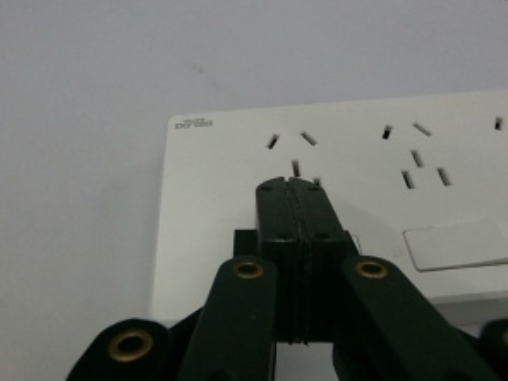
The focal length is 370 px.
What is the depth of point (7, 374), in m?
0.118
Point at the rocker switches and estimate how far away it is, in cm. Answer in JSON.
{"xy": [457, 244], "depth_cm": 11.2}
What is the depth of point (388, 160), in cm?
13.4
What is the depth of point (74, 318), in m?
0.128
